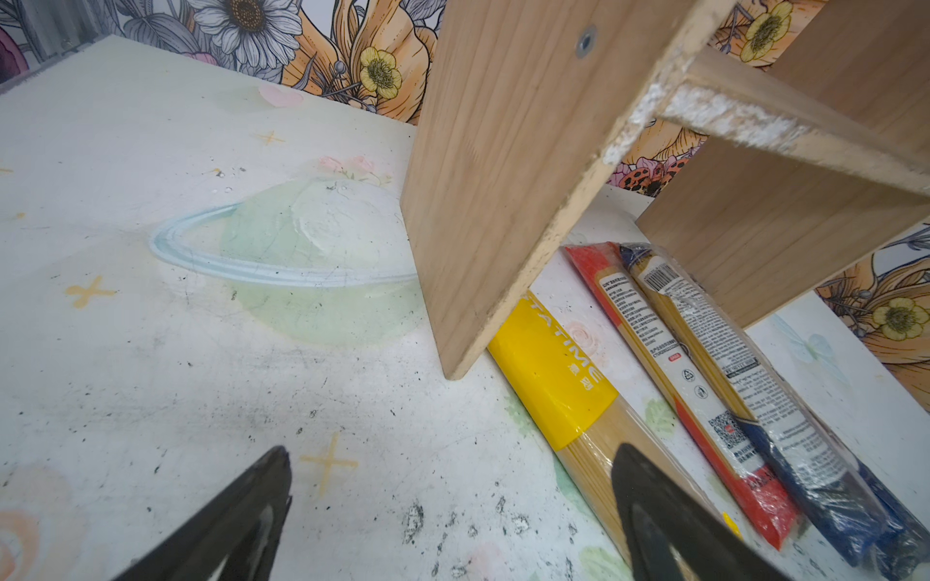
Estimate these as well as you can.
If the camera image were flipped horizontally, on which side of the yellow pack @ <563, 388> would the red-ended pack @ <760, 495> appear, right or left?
left
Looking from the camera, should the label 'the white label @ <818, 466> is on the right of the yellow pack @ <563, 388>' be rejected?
no
